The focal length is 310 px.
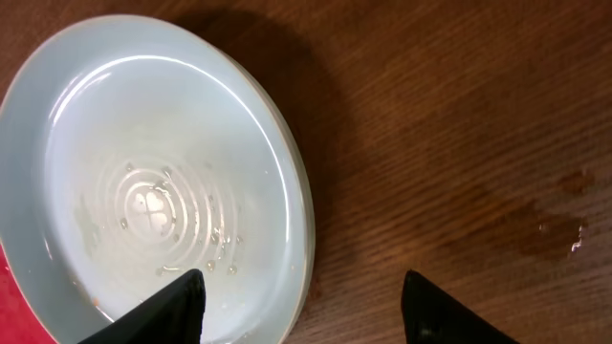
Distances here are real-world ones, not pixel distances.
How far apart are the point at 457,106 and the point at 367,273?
0.084 m

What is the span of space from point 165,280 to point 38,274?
0.258ft

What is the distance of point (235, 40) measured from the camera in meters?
0.155

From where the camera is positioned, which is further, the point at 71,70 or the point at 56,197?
the point at 56,197

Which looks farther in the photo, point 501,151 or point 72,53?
point 72,53

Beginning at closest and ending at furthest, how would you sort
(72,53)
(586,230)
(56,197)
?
(586,230)
(72,53)
(56,197)

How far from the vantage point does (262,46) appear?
152mm

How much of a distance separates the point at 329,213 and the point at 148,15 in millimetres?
145

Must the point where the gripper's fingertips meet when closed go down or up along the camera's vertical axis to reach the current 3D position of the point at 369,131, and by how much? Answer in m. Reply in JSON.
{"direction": "up", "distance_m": 0.053}

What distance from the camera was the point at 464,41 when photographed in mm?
125

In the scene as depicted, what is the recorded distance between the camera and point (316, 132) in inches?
5.79

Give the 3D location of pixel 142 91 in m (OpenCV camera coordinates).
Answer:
(-0.084, -0.041, 0.160)

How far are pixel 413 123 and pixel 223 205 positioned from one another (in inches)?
3.91

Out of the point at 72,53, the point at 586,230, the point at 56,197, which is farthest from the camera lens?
the point at 56,197

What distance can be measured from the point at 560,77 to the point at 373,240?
9.8 centimetres

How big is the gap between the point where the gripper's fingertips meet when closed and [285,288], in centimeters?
5.5

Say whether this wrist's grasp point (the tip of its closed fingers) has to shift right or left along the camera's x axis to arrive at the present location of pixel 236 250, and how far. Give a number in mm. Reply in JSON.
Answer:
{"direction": "left", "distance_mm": 34}

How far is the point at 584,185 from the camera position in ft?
0.383

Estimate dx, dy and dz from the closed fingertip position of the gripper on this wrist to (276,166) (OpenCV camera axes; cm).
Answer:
(-1.1, -3.7, 4.1)

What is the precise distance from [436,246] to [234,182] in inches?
3.85

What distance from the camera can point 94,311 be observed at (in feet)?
0.609

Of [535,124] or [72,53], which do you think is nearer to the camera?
[535,124]

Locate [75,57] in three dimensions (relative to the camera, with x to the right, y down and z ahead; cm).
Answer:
(-11.4, -5.7, 15.4)

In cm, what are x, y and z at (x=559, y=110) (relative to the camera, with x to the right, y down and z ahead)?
(9.8, -2.3, 11.7)

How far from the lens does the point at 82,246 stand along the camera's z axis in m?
0.187

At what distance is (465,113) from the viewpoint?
127 millimetres

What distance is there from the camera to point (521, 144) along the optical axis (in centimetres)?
12.2
